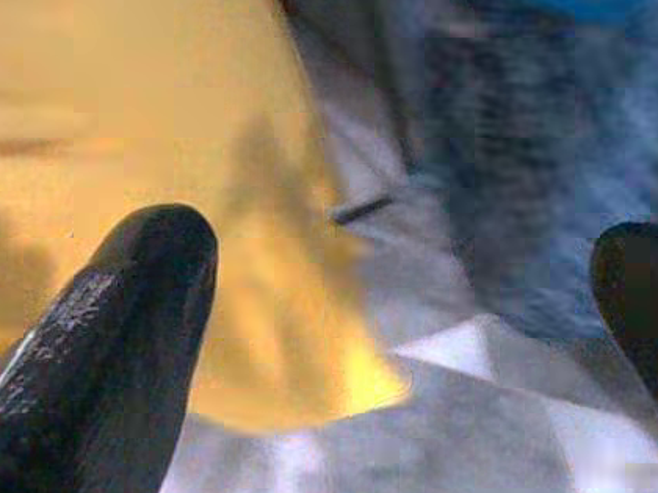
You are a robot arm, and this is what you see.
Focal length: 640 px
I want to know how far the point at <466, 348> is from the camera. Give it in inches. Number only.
36.7
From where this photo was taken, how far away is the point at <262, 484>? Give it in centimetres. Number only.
83.1
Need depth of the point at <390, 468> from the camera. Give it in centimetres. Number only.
82.9
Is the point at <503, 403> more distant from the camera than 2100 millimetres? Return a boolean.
false
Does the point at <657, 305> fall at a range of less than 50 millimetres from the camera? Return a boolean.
false
